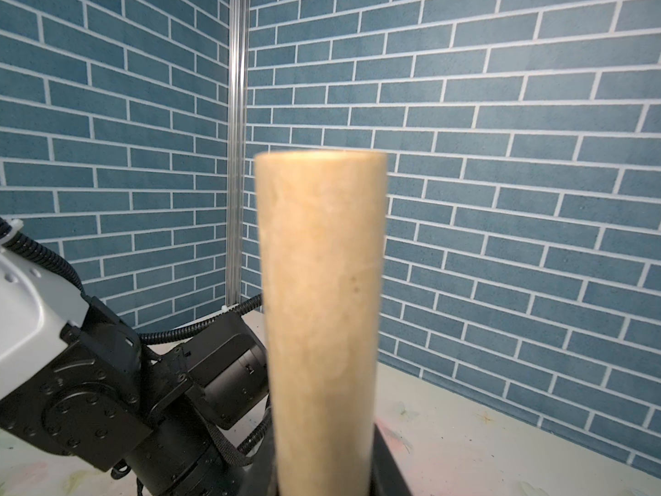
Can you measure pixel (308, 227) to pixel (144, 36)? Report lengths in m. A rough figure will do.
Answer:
0.77 meters
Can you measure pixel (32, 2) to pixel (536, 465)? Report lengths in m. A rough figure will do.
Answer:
1.00 meters
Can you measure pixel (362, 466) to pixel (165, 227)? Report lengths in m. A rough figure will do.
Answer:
0.76 meters
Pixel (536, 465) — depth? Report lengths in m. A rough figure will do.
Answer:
0.47 meters
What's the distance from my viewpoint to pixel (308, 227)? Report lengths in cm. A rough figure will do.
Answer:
5 centimeters
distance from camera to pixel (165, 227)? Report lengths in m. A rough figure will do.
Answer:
0.71 meters
